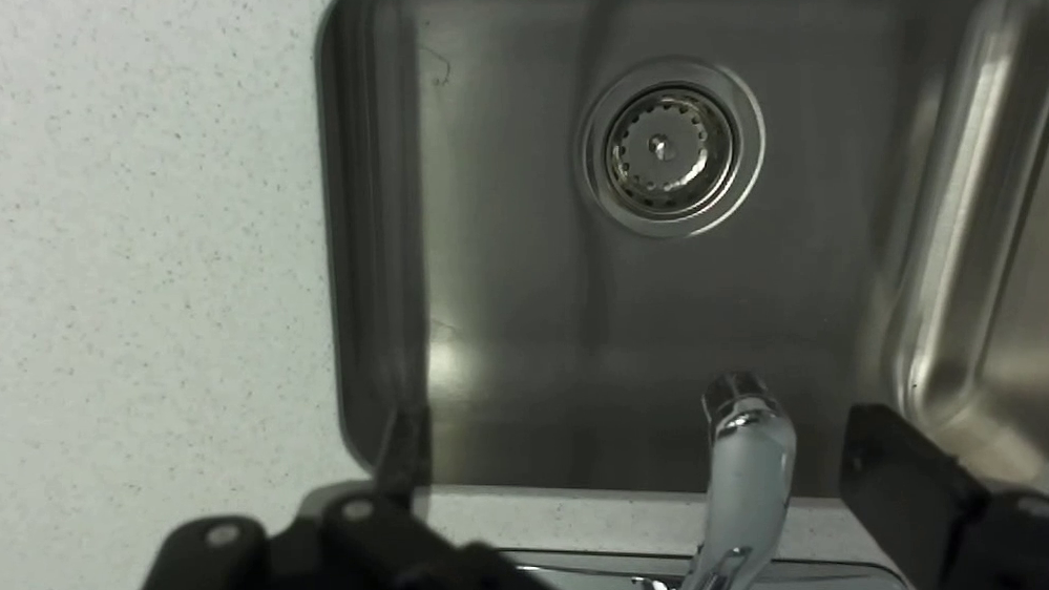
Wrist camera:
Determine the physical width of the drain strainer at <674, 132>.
0.118 meters
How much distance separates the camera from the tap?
0.233 meters
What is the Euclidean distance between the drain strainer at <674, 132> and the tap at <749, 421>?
0.316 meters
